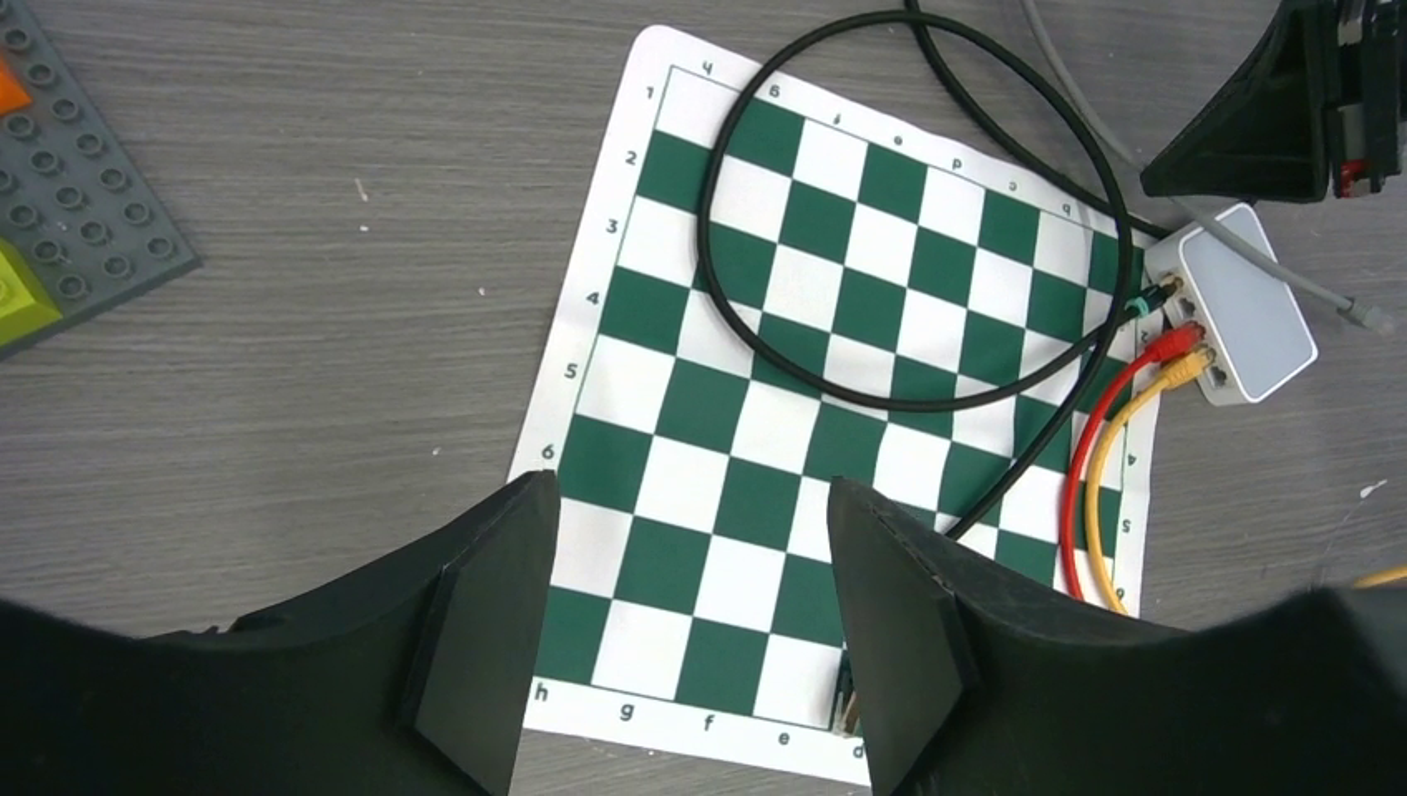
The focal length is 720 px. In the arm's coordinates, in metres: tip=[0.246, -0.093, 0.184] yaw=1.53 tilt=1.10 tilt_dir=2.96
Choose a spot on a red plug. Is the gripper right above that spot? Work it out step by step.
Red plug: pixel (1175, 340)
Where the gripper would land: (589, 520)
Gap right in the image ≈ 0.319 m
Gap up in the image ≈ 0.100 m
Image right, in the arm's axes = (cos(yaw), sin(yaw)) = (cos(1.53), sin(1.53)) = (0.041, 0.999)
Image up, in the arm's axes = (-sin(yaw), cos(yaw)) = (-0.999, 0.041)
Move = gap right × image right + gap up × image up = 0.319 × (0.041, 0.999) + 0.100 × (-0.999, 0.041) = (-0.087, 0.323) m
Target = tip + move = (0.246, -0.093) + (-0.087, 0.323) = (0.159, 0.230) m
Length of the move = √((-0.087)² + 0.323²) = 0.335 m
Lined up (within 0.02 m)? 0.335 ≥ 0.02, so no
